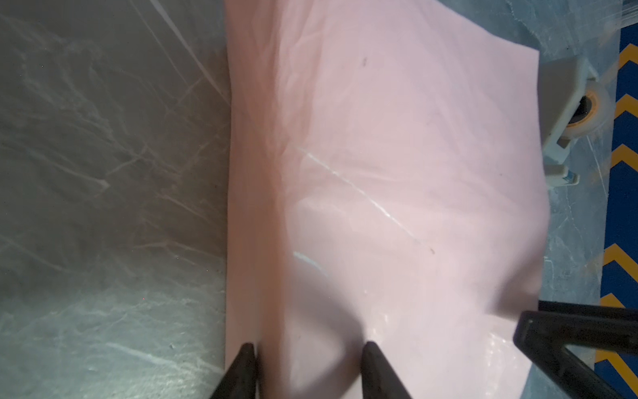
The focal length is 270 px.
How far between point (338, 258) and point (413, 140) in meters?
0.045

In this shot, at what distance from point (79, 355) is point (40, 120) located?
0.304ft

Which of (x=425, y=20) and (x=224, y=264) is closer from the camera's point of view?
(x=425, y=20)

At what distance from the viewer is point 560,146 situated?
0.922 feet

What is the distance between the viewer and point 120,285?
0.119 m

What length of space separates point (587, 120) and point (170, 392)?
0.381 meters

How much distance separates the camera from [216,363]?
0.467 ft

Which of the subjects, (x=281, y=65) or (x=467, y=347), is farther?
(x=467, y=347)

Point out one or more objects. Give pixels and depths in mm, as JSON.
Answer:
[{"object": "pale tape dispenser", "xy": [565, 104], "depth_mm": 261}]

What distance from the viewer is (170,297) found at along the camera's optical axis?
0.426ft

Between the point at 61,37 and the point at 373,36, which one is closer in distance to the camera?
the point at 373,36

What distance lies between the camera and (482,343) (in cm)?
12.6

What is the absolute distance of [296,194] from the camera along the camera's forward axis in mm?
75

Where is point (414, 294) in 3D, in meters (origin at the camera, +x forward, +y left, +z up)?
(0.101, -0.035, -0.033)

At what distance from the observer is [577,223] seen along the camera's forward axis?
1.319ft

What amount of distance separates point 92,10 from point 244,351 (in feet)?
0.466

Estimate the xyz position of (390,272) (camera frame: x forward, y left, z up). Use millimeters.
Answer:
(94, -24, -24)

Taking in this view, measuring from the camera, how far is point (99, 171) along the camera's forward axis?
0.114m
